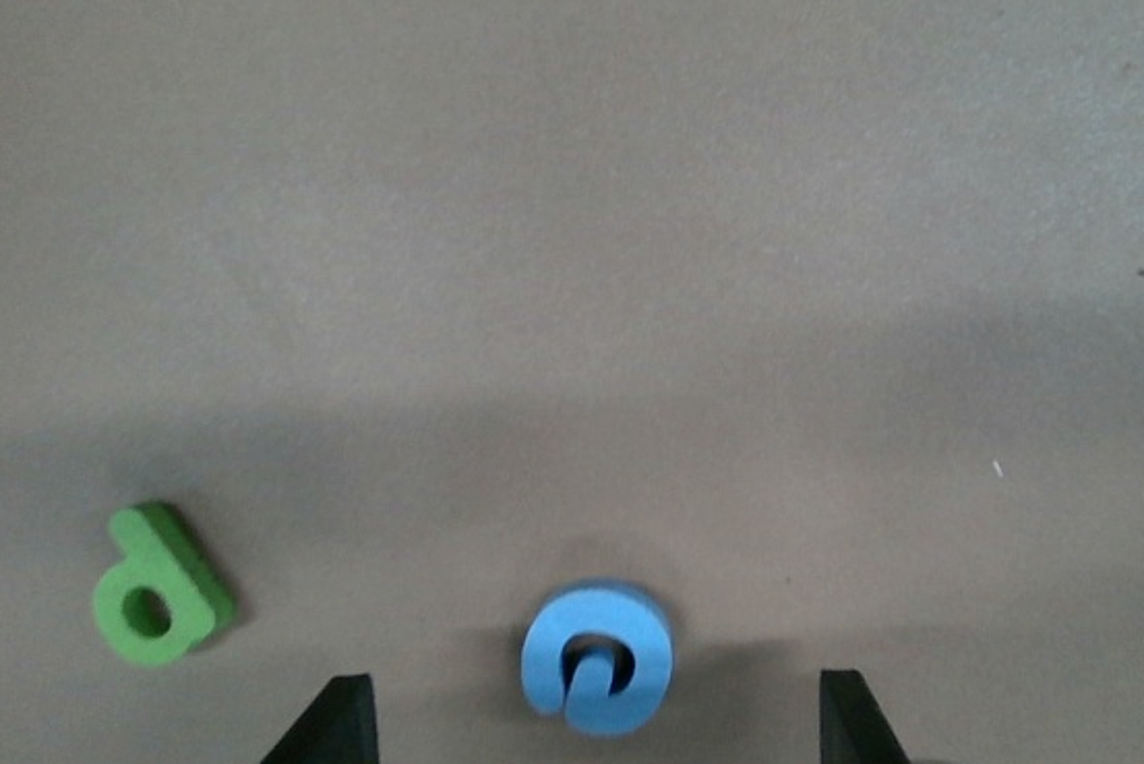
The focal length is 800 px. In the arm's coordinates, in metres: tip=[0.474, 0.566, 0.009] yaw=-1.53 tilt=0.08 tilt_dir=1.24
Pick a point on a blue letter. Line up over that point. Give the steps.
Blue letter: at (594, 661)
Spot straight below the gripper: (598, 685)
Gap right in the picture ≈ -0.001 m
Gap up in the picture ≈ 0.005 m
Picture right, in the arm's axes = (cos(yaw), sin(yaw)) = (cos(-1.53), sin(-1.53)) = (0.041, -0.999)
Picture up, in the arm's axes = (-sin(yaw), cos(yaw)) = (0.999, 0.041)
Move = gap right * picture right + gap up * picture up = -0.001 * (0.041, -0.999) + 0.005 * (0.999, 0.041) = (0.005, 0.001) m
Goal = tip + move = (0.474, 0.566) + (0.005, 0.001) = (0.479, 0.567) m
Length of the move = sqrt(0.005^2 + 0.001^2) = 0.005 m
Lined up before moving (within 0.02 m)? 0.005 < 0.02, so yes
